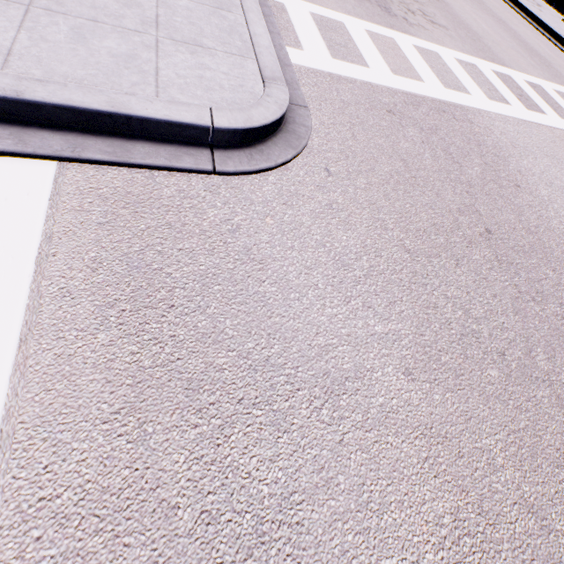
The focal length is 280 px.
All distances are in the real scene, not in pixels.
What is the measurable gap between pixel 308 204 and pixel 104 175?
2025 millimetres

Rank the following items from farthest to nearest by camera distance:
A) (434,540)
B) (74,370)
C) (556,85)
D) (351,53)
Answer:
(556,85) → (351,53) → (434,540) → (74,370)

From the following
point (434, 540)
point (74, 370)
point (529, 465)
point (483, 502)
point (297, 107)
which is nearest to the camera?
point (74, 370)

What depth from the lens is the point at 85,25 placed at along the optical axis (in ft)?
10.3

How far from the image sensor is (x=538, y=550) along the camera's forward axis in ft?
6.94

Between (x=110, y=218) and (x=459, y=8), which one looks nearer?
(x=110, y=218)

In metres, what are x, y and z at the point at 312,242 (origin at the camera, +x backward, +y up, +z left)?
(-2.93, 0.41, -0.32)

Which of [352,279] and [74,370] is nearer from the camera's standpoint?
[74,370]

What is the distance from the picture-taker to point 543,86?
8.69 meters

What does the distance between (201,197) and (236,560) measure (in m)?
2.75

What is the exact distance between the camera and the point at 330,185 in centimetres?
345

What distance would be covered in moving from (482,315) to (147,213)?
3626 mm

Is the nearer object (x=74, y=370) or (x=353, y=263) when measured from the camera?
(x=74, y=370)

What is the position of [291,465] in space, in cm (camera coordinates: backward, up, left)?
(-191, -125, -6)

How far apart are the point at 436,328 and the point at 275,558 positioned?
232 cm

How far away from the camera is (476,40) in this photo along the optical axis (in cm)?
906

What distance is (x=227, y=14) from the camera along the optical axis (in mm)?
4258

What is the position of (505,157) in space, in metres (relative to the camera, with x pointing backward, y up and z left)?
(-5.36, 2.37, -4.24)

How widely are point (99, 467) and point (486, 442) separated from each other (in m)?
2.92

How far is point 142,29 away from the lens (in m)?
3.41

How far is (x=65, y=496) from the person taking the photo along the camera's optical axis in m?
1.54

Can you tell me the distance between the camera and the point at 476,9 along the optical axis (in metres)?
11.5

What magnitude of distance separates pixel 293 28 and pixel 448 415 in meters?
6.77
